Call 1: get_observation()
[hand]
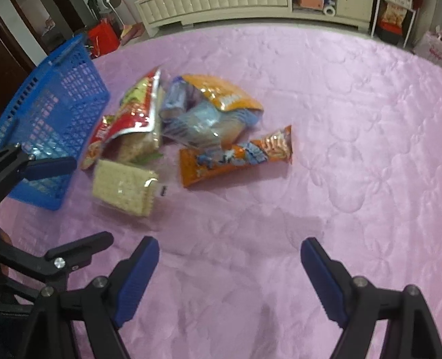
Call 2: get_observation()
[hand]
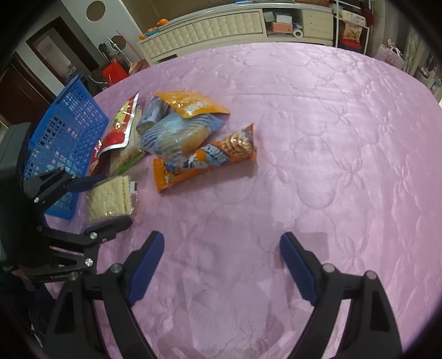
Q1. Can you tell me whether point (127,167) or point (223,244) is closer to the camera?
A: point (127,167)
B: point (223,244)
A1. B

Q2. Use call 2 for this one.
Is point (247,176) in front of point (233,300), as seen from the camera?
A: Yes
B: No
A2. B

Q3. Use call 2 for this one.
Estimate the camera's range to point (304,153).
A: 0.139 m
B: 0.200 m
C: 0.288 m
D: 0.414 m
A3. A

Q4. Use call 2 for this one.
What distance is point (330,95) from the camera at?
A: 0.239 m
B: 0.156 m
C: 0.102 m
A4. B

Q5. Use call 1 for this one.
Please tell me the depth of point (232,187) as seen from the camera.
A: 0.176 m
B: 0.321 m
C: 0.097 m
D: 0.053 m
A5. A

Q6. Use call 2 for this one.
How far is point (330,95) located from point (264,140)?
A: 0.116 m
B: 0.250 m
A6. A

